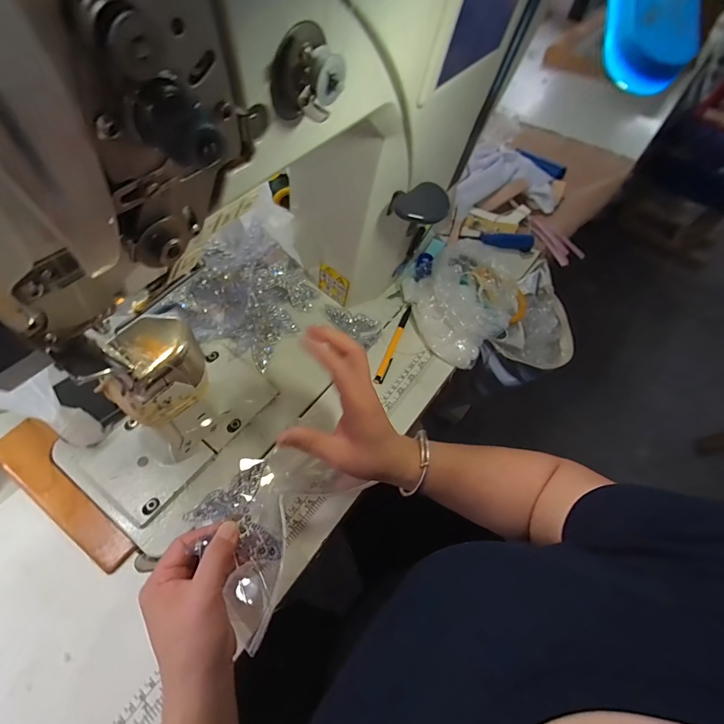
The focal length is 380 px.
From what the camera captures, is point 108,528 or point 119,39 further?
point 108,528

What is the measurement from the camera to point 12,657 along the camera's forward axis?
333 millimetres

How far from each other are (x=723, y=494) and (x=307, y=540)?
62.31 inches

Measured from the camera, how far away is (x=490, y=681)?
8.43 inches

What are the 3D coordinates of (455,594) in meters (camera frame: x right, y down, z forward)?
(0.066, 0.164, 0.266)

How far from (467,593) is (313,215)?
40.4 cm

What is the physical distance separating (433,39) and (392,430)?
0.971 feet

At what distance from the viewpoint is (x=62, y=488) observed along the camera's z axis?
393 millimetres

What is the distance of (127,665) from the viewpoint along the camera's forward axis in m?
0.34

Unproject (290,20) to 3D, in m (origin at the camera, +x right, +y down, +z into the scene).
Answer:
(-0.031, -0.146, 0.162)

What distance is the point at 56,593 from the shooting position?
1.167ft

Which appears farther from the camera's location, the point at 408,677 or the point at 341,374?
the point at 341,374

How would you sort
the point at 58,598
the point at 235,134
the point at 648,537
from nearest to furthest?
1. the point at 235,134
2. the point at 648,537
3. the point at 58,598

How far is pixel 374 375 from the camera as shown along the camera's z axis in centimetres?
49.7

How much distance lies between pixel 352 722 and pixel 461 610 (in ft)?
0.30

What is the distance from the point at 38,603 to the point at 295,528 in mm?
241

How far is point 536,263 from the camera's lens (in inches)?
24.93

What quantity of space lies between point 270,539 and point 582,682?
0.24 m

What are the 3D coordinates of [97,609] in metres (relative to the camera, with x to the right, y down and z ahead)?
(-0.248, 0.231, 0.354)

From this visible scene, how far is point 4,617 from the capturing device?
34.6cm

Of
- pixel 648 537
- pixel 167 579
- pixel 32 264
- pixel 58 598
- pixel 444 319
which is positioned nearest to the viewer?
pixel 32 264

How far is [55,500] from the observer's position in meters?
0.39

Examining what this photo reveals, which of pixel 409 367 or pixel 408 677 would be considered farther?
pixel 409 367
